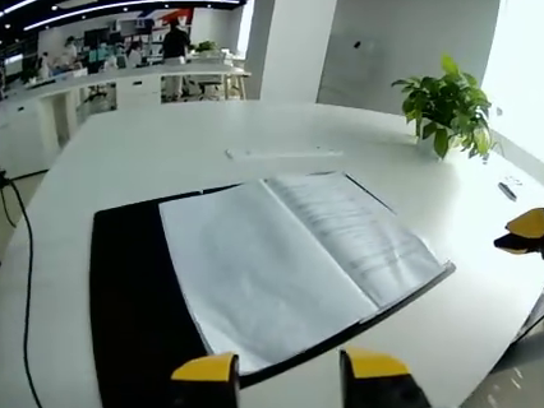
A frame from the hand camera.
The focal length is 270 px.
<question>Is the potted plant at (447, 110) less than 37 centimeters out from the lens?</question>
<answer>nope</answer>
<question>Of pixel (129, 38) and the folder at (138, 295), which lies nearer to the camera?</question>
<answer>the folder at (138, 295)</answer>
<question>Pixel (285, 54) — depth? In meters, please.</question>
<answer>approx. 2.64 meters</answer>
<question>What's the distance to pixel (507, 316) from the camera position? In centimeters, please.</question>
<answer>approx. 26 centimeters</answer>
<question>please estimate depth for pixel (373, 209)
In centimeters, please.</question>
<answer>approx. 45 centimeters</answer>
